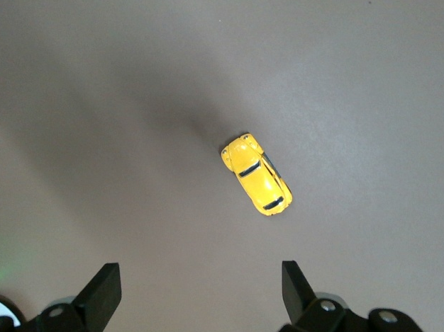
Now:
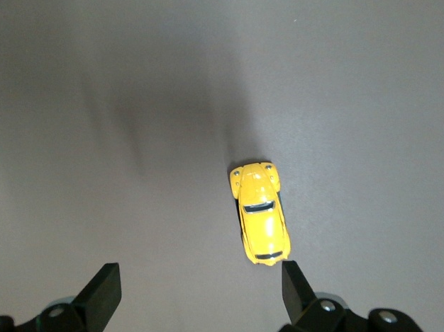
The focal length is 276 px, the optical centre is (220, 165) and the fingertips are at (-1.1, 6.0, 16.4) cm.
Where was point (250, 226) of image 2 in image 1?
[249, 186]
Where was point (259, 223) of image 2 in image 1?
[255, 181]
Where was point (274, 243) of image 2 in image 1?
[276, 193]
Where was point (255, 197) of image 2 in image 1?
[244, 163]
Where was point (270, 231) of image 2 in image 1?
[268, 184]
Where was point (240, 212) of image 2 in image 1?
[238, 179]
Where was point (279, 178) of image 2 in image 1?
[257, 142]
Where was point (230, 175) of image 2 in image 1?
[221, 155]
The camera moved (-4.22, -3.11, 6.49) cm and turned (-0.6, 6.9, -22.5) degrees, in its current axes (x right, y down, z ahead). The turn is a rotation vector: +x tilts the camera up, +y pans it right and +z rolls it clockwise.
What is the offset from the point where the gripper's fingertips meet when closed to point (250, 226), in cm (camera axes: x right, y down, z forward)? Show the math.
Same point in image 1: (249, 186)
Lens distortion: small
Without the rotation = (249, 186) rotated by (0.6, -6.9, 22.5) degrees = (207, 186)
Shift in x = 207 − 250 = -43 px
Pixels from centre = 207 − 220 = -13 px
Depth = (focal length × move right − pixels from centre × move ahead) ÷ shift = (276 × (-4.22) − (-13) × 6.49) ÷ (-43) = (-1164.72 − (-84.37)) ÷ (-43) = -1080.35 ÷ (-43) = 25.1 cm
Right of the camera = (x − centre x) × depth ÷ focal length = (250 − 220) × 25.1 ÷ 276 = 2.7 cm
Down from the camera = (y − centre y) × depth ÷ focal length = (226 − 165) × 25.1 ÷ 276 = 5.5 cm
From the fingertips = (right, down, depth) − fingertips = (2.7, 5.5, 25.1) − (-1.1, 6.0, 16.4) = (3.8, -0.5, 8.7) cm
Between the fingers? no
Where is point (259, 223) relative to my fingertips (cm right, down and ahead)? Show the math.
Same point in image 1: (255, 181)
Lens distortion: small
Without the rotation = (255, 181) rotated by (0.6, -6.9, 22.5) degrees = (214, 184)
Shift in x = 214 − 259 = -45 px
Pixels from centre = 214 − 220 = -6 px
Depth = (focal length × move right − pixels from centre × move ahead) ÷ shift = (276 × (-4.22) − (-6) × 6.49) ÷ (-45) = (-1164.72 − (-38.94)) ÷ (-45) = -1125.78 ÷ (-45) = 25.0 cm
Right of the camera = (x − centre x) × depth ÷ focal length = (259 − 220) × 25.0 ÷ 276 = 3.5 cm
Down from the camera = (y − centre y) × depth ÷ focal length = (223 − 165) × 25.0 ÷ 276 = 5.3 cm
From the fingertips = (right, down, depth) − fingertips = (3.5, 5.3, 25.0) − (-1.1, 6.0, 16.4) = (4.6, -0.7, 8.6) cm
Between the fingers? no
